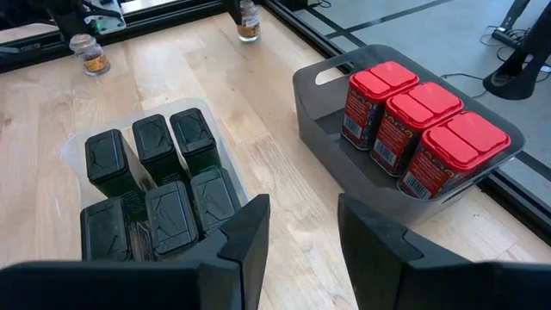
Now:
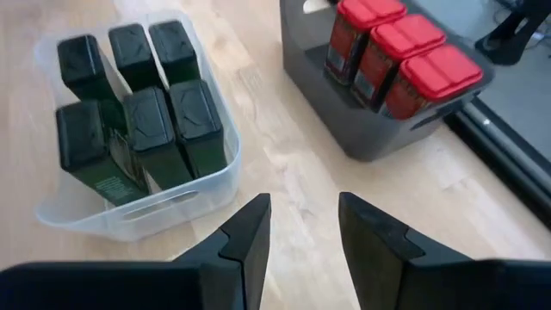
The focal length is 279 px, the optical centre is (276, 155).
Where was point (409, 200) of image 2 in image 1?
hidden
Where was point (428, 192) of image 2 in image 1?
hidden
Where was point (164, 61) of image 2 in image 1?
[184, 151]
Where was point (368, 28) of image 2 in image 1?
[383, 99]
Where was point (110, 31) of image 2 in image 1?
[134, 123]
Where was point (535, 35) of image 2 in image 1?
[543, 68]
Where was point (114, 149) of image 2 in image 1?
[136, 245]
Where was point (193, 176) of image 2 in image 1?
hidden
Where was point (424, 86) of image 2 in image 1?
[450, 158]
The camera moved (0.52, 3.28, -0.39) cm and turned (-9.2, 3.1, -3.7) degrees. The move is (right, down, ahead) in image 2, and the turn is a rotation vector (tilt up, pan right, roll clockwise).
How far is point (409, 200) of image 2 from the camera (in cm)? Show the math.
In image 1: hidden, so can't triangulate
Estimated depth ~ 27.5 cm
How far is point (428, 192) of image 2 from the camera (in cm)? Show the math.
In image 1: hidden, so can't triangulate
Estimated depth ~ 27.9 cm
